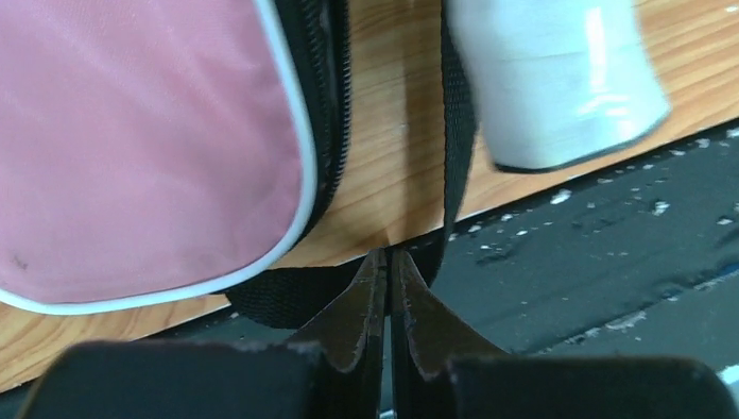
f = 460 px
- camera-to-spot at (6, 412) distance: 0.155 metres
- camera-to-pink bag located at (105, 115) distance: 0.127 metres
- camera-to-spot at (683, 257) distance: 0.178 metres
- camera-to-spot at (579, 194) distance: 0.161 metres
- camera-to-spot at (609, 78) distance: 0.064 metres
